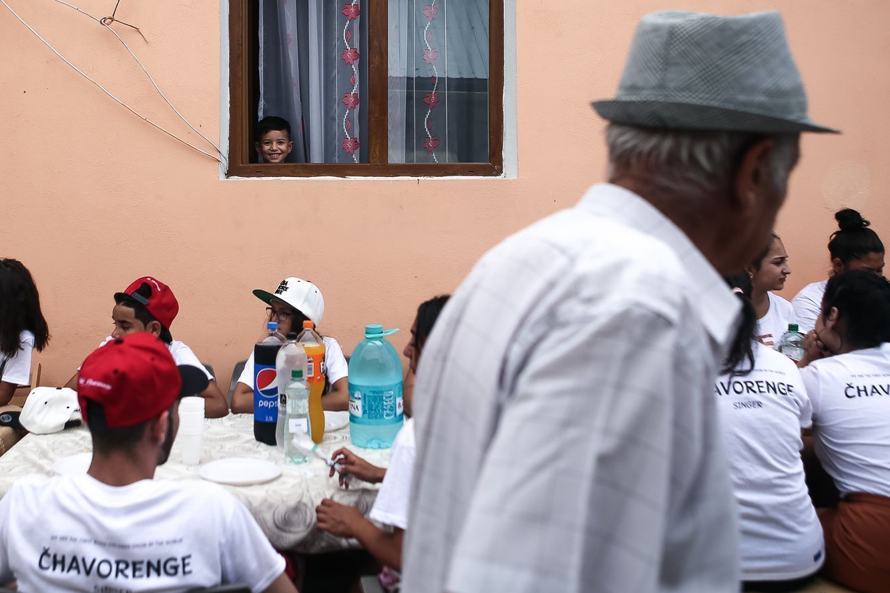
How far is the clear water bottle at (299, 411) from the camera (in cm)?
305.3
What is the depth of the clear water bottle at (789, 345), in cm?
408.2
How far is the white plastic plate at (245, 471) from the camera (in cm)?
282.2
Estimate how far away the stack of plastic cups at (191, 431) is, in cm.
298.0
